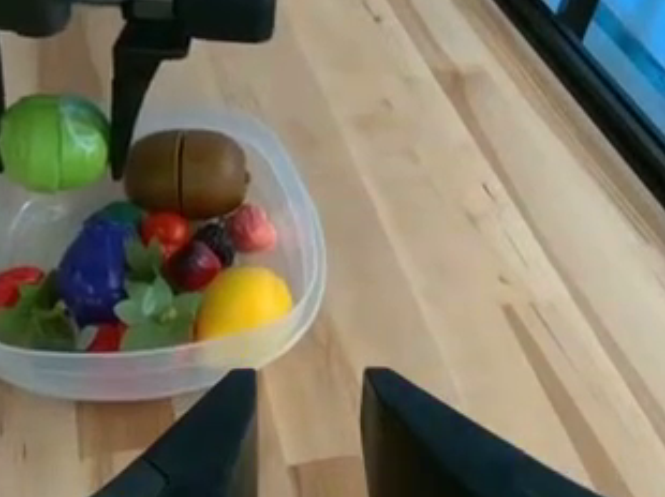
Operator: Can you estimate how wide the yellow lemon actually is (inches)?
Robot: 1.6 inches
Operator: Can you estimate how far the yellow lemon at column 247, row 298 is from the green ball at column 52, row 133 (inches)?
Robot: 4.3 inches
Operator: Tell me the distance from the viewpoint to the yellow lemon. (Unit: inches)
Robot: 11.9 inches
